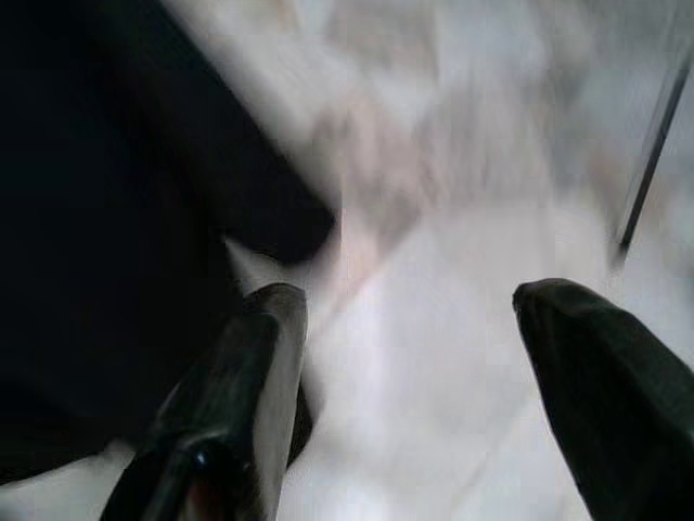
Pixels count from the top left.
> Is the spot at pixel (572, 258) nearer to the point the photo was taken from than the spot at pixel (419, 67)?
yes
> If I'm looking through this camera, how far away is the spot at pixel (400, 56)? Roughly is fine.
98 centimetres
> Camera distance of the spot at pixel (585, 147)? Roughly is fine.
92 centimetres
